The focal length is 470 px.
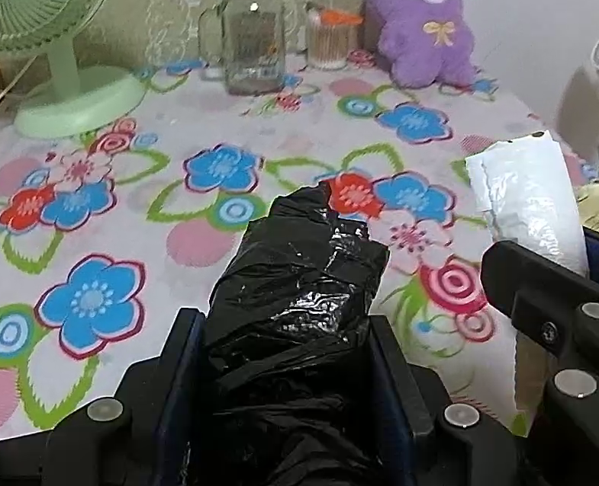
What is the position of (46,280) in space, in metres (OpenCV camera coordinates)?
(-0.192, 0.032, 0.321)

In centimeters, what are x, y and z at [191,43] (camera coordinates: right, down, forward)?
(-15.5, -28.5, 62.0)

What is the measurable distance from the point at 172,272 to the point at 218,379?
0.250 metres

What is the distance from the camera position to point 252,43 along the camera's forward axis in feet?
1.633

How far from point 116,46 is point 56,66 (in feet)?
0.455

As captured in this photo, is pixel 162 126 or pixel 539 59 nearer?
pixel 162 126

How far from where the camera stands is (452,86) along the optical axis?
22.73 inches

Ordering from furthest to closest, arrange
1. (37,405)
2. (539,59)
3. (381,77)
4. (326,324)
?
(539,59) > (381,77) > (37,405) > (326,324)

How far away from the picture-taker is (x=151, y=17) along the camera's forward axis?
58.0cm

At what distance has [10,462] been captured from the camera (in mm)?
64

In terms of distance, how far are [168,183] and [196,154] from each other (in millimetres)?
52

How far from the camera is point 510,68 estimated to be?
744mm

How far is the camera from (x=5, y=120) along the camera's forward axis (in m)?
0.515

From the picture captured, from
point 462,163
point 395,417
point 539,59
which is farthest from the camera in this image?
point 539,59

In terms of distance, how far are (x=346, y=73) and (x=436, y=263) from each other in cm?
35.3

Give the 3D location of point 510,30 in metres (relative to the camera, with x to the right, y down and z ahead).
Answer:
(0.371, -0.359, 0.692)

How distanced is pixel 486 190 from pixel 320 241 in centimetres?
5.3

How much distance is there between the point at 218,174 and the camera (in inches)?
16.60

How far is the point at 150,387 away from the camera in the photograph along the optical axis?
83 mm

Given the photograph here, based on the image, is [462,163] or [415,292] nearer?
[415,292]

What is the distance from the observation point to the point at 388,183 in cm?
41.4

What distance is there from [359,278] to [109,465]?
0.223 feet

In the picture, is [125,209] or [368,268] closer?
[368,268]
